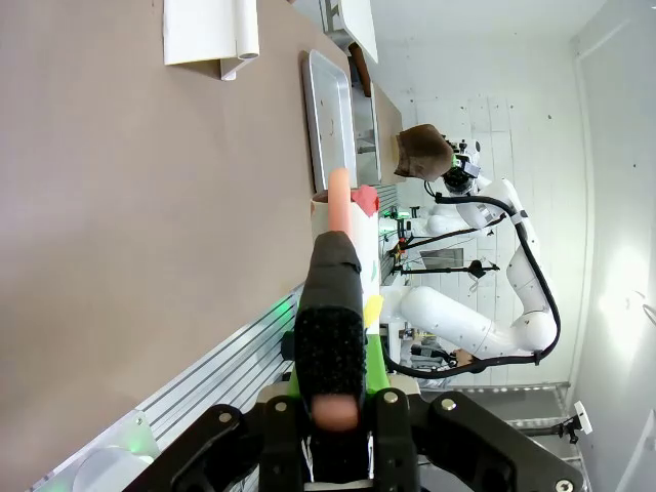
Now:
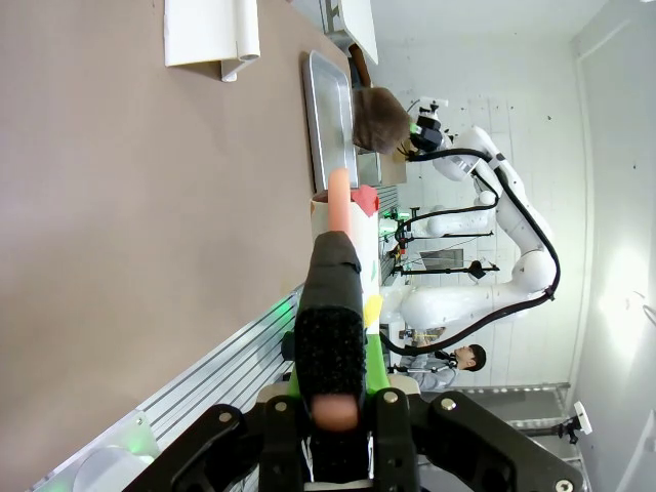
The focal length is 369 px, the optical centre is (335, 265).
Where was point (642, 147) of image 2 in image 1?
[642, 146]
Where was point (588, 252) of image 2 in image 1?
[588, 252]
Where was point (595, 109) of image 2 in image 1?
[594, 108]
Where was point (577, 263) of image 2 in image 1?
[577, 263]
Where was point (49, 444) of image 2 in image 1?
[48, 444]
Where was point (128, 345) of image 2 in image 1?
[127, 345]
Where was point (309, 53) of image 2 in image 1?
[308, 52]
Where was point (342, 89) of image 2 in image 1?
[342, 89]
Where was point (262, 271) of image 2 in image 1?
[262, 270]
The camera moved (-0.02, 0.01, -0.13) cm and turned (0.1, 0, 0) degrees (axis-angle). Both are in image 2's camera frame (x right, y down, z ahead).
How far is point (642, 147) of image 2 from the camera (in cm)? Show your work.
Match in image 1: (642, 146)
Lens distortion: too large to triangulate
Depth ≈ 210.7 cm
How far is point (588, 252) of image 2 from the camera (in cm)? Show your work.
Match in image 1: (588, 252)
Lens distortion: too large to triangulate
Depth ≈ 337.2 cm
